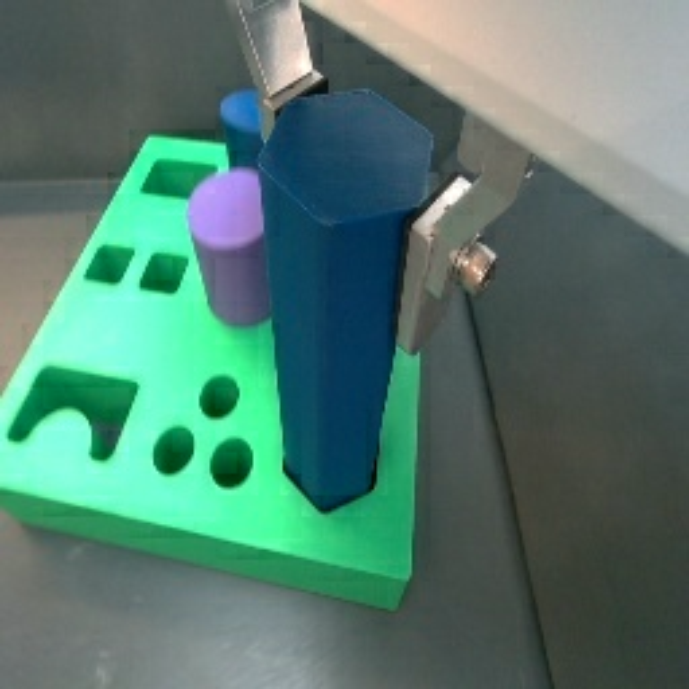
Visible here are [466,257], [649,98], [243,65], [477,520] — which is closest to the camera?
[649,98]

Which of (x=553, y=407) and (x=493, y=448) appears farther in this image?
(x=493, y=448)

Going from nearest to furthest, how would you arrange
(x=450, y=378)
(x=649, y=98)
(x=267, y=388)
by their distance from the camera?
(x=649, y=98), (x=267, y=388), (x=450, y=378)

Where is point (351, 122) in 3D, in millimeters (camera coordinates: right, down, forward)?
(5, -54, 136)

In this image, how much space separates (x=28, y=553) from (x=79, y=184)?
26.5 cm

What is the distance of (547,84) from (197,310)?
233mm

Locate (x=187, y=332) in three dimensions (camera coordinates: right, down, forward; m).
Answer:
(-0.093, -0.006, 0.260)

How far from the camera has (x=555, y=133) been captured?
7.3 centimetres

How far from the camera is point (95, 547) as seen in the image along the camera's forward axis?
0.25 metres

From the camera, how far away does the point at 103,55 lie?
34.9cm

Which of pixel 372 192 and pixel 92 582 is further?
pixel 92 582

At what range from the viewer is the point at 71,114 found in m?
0.37

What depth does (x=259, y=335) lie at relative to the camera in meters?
0.25

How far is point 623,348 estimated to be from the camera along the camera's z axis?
237 mm

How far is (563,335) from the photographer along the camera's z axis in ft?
0.88

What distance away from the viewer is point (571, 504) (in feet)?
0.77

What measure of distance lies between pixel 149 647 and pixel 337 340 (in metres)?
0.18

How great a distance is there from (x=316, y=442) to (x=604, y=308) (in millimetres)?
194

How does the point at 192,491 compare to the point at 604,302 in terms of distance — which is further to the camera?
the point at 604,302

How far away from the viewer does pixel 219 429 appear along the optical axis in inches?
9.05

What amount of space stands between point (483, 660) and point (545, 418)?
113 mm

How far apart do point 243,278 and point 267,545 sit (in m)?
0.10

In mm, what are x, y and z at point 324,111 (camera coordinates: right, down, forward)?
(-4, -58, 138)
